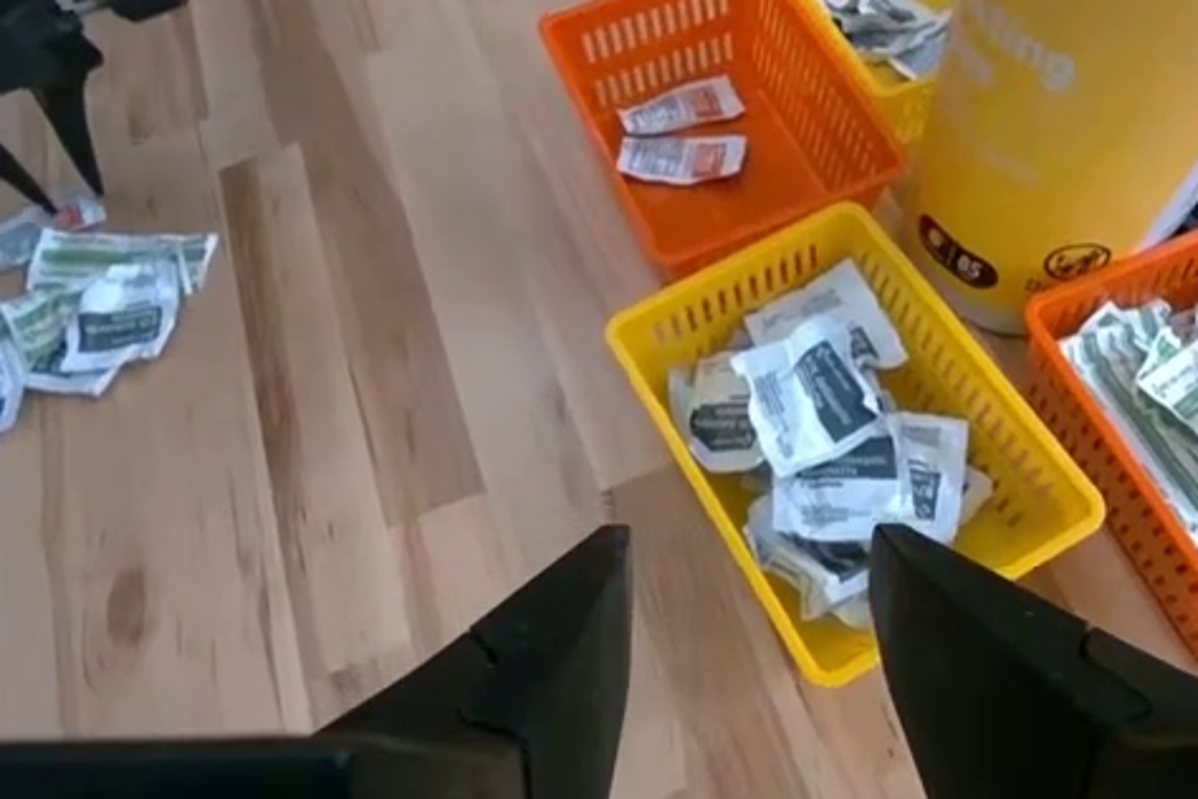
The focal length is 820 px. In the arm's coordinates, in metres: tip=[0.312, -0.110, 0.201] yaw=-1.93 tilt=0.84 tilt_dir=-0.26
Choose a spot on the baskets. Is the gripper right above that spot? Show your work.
Baskets: pixel (847, 522)
Where the gripper would land: (773, 731)
Offset right in the image ≈ 0.028 m
Offset up in the image ≈ 0.063 m
Image right, in the arm's axes = (cos(yaw), sin(yaw)) = (cos(-1.93), sin(-1.93)) = (-0.352, -0.936)
Image up, in the arm's axes = (-sin(yaw), cos(yaw)) = (0.936, -0.352)
Move = offset right × image right + offset up × image up = 0.028 × (-0.352, -0.936) + 0.063 × (0.936, -0.352) = (0.049, -0.048) m
New position = tip + move = (0.312, -0.110) + (0.049, -0.048) = (0.361, -0.158) m
Distance to move = √(0.049² + (-0.048)²) = 0.069 m
Lined up (within 0.02 m)? 0.069 ≥ 0.02, so no
